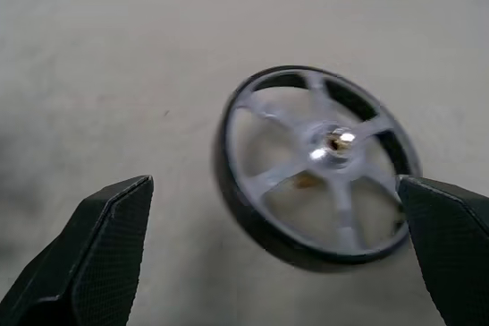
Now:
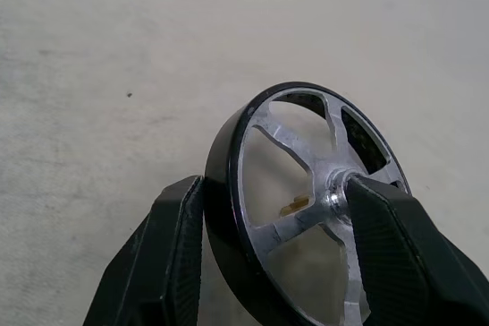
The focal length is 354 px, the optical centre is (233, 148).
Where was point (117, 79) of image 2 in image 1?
[160, 110]
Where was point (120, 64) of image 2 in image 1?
[160, 98]
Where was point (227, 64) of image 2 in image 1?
[247, 72]
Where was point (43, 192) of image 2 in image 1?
hidden
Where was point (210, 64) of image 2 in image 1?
[233, 77]
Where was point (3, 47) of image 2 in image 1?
[74, 110]
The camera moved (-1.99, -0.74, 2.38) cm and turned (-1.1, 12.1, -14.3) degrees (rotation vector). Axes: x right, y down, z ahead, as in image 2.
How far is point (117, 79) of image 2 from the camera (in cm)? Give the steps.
In image 1: (160, 110)
Lens distortion: small
With the camera's turn undone = (160, 110) rotated by (1.1, -12.1, 14.3) degrees = (92, 73)
Disparity in x = 92 - 117 = -25 px
Pixels from centre = 92 - 233 = -141 px
Depth = (focal length * move right - pixels from centre * move ahead) / disparity = (354 * (-1.99) - (-141) * 2.38) / (-25) = (-704.46 - (-335.58)) / (-25) = -368.88 / (-25) = 14.8 cm
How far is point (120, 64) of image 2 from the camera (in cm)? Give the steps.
In image 1: (160, 98)
Lens distortion: small
With the camera's turn undone = (160, 98) rotated by (1.1, -12.1, 14.3) degrees = (95, 60)
Disparity in x = 95 - 120 = -25 px
Pixels from centre = 95 - 233 = -138 px
Depth = (focal length * move right - pixels from centre * move ahead) / disparity = (354 * (-1.99) - (-138) * 2.38) / (-25) = (-704.46 - (-328.44)) / (-25) = -376.02 / (-25) = 15.0 cm
